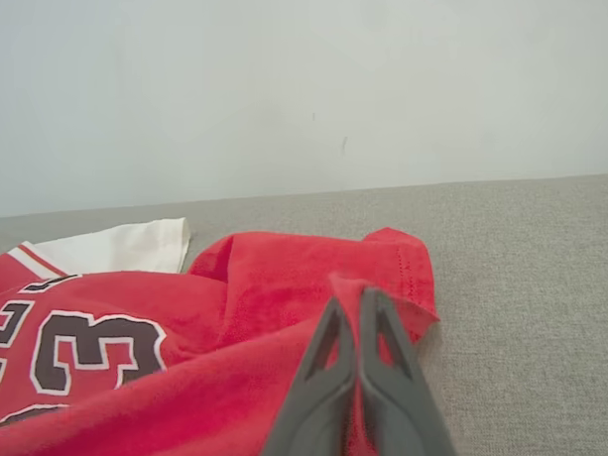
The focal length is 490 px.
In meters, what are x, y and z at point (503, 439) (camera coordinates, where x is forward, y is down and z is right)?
(0.189, 0.090, 0.085)

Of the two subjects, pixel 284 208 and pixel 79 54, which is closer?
pixel 284 208

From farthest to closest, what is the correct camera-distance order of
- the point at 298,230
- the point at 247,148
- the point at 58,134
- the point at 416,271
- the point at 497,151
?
the point at 58,134 > the point at 247,148 > the point at 497,151 > the point at 298,230 > the point at 416,271

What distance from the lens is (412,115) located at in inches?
23.44

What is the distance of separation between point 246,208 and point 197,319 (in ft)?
0.749

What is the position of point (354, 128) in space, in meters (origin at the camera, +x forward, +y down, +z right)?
(0.623, -0.123, 0.066)

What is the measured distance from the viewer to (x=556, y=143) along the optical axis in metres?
0.554

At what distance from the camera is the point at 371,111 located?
60.8 centimetres

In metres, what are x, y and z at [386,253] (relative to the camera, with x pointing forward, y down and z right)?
(0.272, 0.014, 0.047)

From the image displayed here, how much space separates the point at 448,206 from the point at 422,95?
9.02 inches

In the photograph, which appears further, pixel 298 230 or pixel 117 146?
pixel 117 146

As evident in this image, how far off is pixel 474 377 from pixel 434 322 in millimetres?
42

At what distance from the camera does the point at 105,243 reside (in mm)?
382

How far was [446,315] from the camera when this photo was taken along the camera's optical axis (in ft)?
0.868

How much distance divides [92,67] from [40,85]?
3.50 inches

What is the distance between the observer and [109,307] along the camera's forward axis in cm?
27.2

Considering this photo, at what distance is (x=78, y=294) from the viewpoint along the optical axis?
285 millimetres

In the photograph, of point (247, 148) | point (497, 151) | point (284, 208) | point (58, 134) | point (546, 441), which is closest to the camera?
point (546, 441)

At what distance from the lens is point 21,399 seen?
0.266m

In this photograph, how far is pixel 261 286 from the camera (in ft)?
0.876

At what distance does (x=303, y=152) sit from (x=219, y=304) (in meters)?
0.409

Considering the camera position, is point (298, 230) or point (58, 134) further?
point (58, 134)

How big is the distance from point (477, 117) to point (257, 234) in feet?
1.271
